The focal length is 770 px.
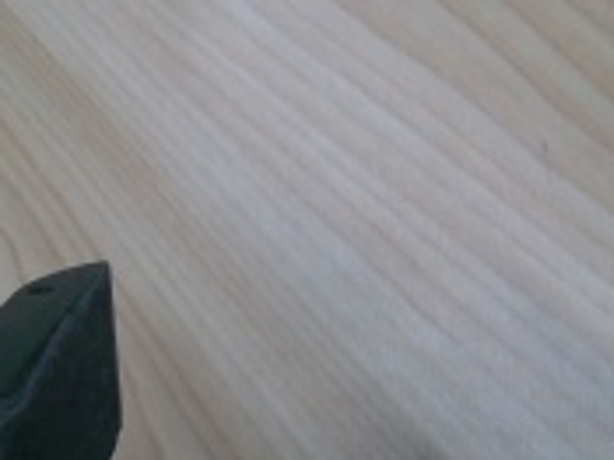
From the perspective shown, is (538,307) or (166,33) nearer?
(538,307)

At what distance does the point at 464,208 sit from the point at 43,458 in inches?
4.05

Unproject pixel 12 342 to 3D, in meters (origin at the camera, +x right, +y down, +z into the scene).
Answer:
(-0.029, 0.011, 0.076)

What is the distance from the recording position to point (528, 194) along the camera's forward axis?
15.6 centimetres

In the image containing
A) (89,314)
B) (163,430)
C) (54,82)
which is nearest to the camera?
(89,314)

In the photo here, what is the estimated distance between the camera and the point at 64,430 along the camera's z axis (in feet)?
0.25

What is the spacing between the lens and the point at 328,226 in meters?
0.15

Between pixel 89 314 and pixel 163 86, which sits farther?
pixel 163 86

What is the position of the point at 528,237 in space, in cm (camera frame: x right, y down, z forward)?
(4.4, 0.1, 15.2)

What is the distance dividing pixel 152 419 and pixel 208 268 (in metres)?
0.03

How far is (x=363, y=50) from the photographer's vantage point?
17.0 cm

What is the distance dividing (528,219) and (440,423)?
1.83 inches

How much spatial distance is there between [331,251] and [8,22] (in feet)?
0.28

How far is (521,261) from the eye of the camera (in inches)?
5.87

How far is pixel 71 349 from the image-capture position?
80 millimetres

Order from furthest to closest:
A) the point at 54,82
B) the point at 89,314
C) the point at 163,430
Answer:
the point at 54,82
the point at 163,430
the point at 89,314

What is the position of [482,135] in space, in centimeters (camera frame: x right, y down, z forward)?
(3.7, -2.0, 16.2)

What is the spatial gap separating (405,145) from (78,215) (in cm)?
6.7

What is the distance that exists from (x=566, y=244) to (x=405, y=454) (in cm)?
5.5

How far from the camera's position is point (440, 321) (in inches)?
5.58

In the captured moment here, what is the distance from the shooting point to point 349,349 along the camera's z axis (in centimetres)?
13.8

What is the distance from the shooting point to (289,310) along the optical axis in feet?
0.46

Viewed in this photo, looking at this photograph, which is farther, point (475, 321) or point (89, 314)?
point (475, 321)
